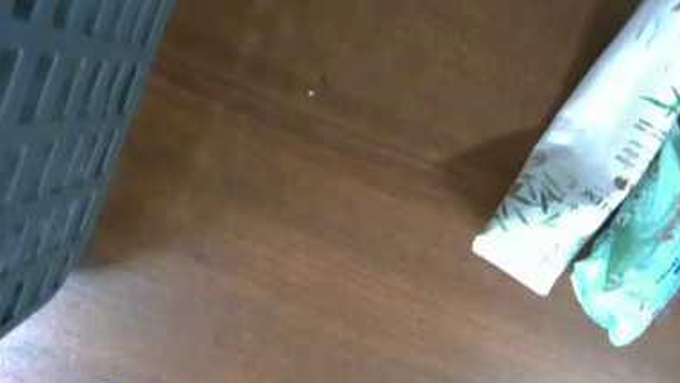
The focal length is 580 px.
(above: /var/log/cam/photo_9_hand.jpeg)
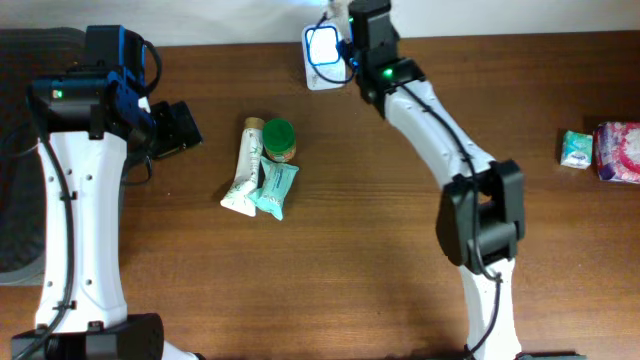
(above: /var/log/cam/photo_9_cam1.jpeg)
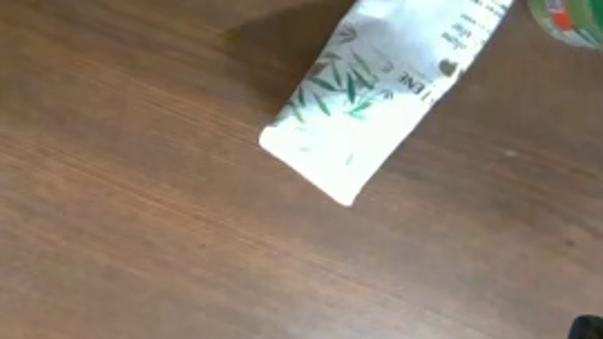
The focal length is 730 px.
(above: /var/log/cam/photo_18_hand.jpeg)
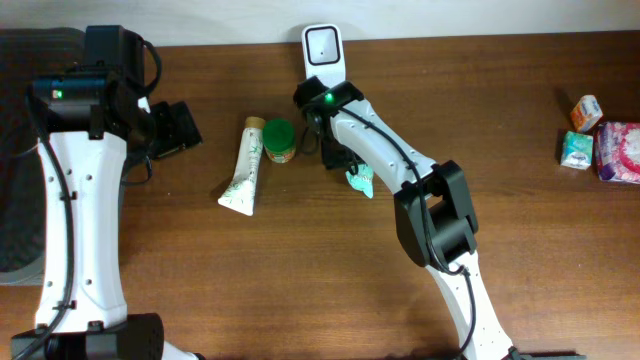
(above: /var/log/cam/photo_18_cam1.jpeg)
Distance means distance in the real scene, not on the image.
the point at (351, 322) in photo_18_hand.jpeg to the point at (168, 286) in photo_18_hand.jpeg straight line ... 100mm
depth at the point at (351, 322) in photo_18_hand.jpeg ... 402mm
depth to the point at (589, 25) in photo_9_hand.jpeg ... 336mm
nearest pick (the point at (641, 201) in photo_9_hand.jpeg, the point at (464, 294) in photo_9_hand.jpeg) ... The point at (641, 201) in photo_9_hand.jpeg
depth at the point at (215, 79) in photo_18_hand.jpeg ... 359mm
